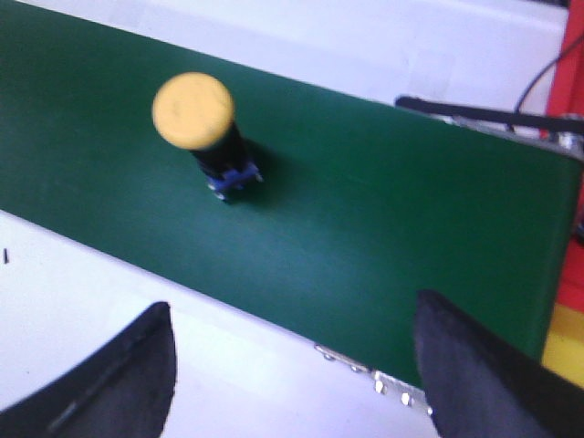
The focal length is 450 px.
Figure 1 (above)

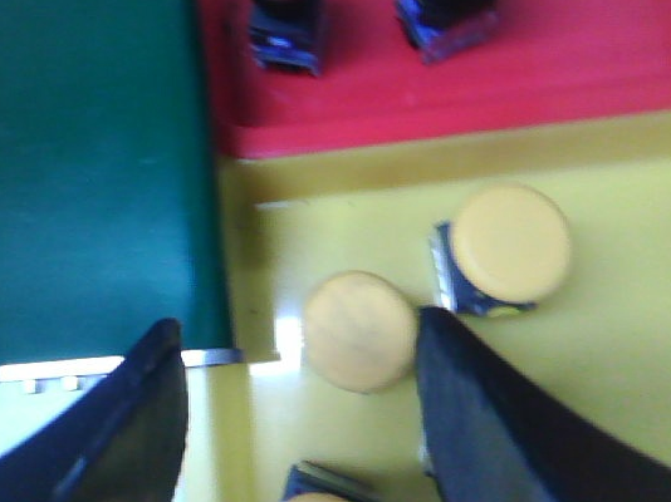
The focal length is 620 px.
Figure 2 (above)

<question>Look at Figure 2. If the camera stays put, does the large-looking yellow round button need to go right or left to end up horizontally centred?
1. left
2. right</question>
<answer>1.</answer>
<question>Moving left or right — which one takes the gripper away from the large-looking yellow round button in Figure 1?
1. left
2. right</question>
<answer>2.</answer>
